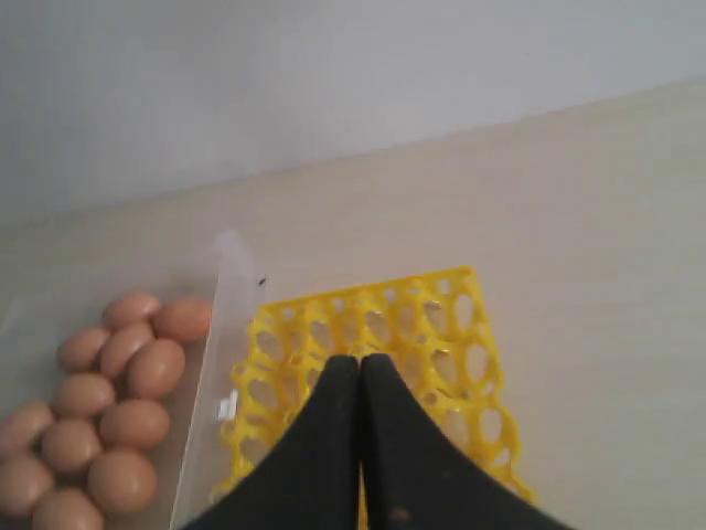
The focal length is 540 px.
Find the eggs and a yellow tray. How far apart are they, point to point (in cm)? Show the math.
Eggs: pixel (132, 424), depth ≈ 41.5 cm
Yellow tray: pixel (452, 321), depth ≈ 41.9 cm
Offset across the image ≈ 25.5 cm
Depth offset = 41.9 - 41.5 = 0.4 cm
Distance = √(offset across the image² + depth offset²) = √(25.5² + 0.4²) = 25.5 cm
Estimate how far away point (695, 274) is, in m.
0.42
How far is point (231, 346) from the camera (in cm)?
48.7
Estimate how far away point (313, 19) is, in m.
0.54
